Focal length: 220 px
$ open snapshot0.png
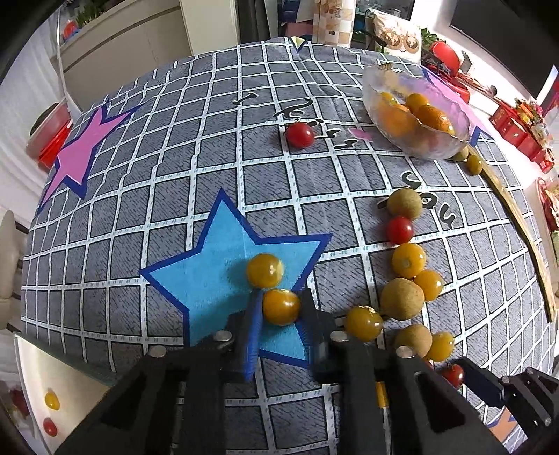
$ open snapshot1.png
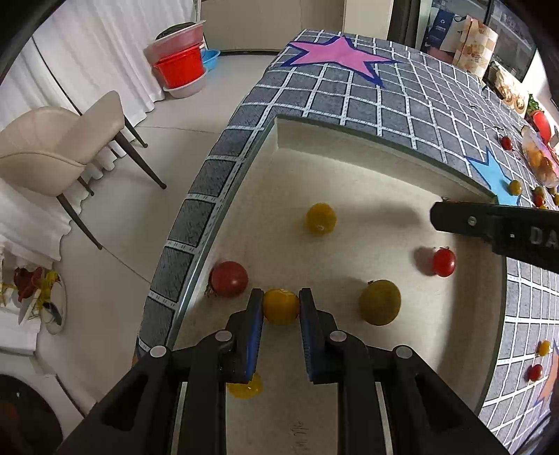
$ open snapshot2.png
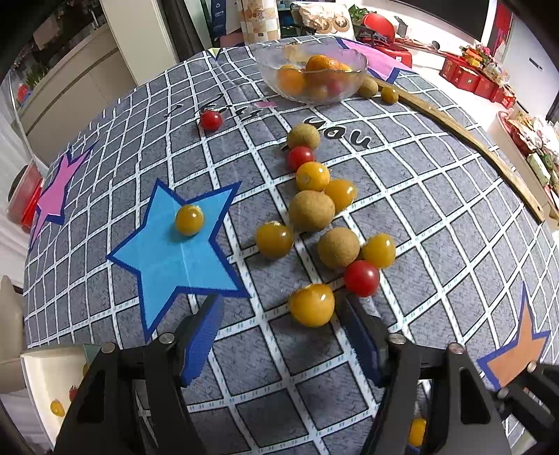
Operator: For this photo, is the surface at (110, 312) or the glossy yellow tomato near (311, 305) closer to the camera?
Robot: The glossy yellow tomato near (311, 305) is in front.
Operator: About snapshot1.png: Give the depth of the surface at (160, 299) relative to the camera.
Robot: I'd say 0.137 metres.
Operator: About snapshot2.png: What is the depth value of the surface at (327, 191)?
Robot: I'd estimate 0.134 metres.
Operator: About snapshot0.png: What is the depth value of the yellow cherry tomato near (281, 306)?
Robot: Estimated at 0.107 metres.
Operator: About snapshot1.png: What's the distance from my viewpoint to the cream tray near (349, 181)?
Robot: 0.159 metres.
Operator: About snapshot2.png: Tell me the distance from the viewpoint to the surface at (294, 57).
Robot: It's roughly 0.212 metres from the lens.
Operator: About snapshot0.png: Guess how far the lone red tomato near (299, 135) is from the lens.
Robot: I'd say 0.158 metres.
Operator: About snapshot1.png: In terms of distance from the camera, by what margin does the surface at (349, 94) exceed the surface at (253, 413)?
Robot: 0.102 metres behind.
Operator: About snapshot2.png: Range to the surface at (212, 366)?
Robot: About 0.111 metres.
